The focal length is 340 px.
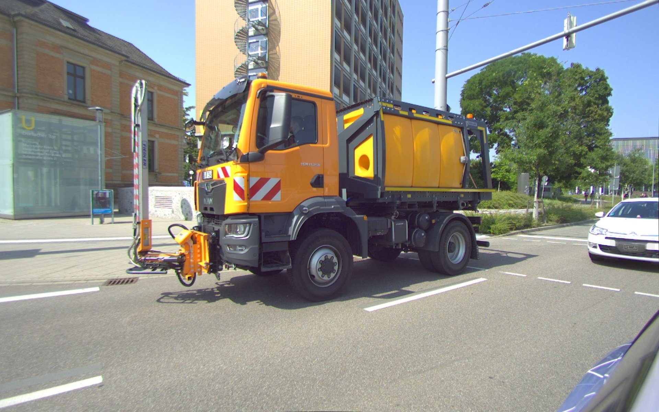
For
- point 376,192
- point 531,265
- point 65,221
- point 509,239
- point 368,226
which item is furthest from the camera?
point 65,221

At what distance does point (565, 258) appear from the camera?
315 inches

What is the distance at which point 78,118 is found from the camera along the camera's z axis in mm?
15198

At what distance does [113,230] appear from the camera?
1109 centimetres

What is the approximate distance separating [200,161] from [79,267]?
11.1 feet

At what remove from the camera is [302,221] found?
541cm

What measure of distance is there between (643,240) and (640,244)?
12 centimetres

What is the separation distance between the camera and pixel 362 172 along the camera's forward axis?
19.9 feet

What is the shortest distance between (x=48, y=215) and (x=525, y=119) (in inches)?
871

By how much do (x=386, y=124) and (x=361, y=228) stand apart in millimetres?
1700

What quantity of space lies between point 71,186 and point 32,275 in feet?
35.8

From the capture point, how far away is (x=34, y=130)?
13901 millimetres

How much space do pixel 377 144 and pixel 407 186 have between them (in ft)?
2.81

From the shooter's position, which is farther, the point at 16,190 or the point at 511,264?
the point at 16,190

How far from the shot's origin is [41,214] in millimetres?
14168

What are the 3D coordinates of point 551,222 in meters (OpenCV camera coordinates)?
(10.95, 0.94, 16.46)

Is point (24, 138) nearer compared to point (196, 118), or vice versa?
point (196, 118)

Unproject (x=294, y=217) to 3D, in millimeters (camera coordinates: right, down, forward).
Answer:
(-422, 200, 4692)

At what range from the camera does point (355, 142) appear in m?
6.18

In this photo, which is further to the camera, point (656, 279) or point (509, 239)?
point (509, 239)

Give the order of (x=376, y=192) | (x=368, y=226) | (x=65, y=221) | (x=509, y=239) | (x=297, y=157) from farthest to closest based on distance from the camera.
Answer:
(x=65, y=221), (x=509, y=239), (x=376, y=192), (x=368, y=226), (x=297, y=157)

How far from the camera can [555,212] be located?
17558mm

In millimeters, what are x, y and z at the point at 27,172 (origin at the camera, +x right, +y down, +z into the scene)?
(-12028, -1168, 13757)
